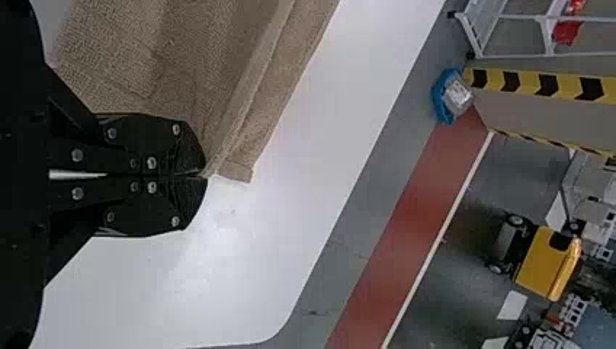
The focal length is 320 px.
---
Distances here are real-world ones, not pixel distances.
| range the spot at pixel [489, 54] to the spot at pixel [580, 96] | 0.572 m |
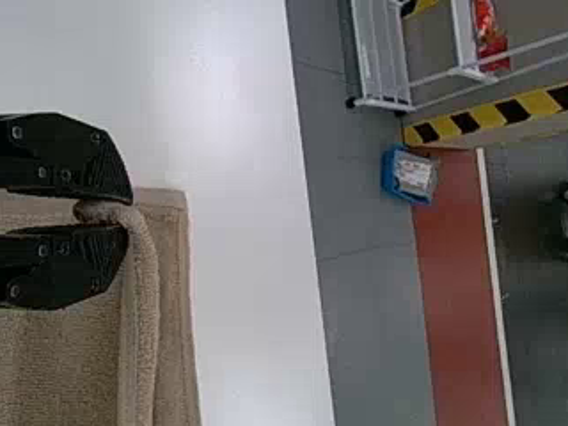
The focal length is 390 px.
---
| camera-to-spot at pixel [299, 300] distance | 0.374 m |
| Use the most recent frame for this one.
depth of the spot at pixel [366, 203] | 1.769 m |
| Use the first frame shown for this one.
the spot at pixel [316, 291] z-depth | 1.822 m |
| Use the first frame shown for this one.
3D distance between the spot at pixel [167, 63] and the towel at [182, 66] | 0.011 m |
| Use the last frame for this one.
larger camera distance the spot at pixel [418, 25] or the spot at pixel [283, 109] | The spot at pixel [418, 25] |
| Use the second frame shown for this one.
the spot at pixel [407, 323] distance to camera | 1.900 m |
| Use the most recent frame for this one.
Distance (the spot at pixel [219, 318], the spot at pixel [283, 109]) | 0.209 m |
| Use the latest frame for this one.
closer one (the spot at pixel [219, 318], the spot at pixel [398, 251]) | The spot at pixel [219, 318] |
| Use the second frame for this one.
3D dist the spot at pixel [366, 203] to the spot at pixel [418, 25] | 0.929 m |
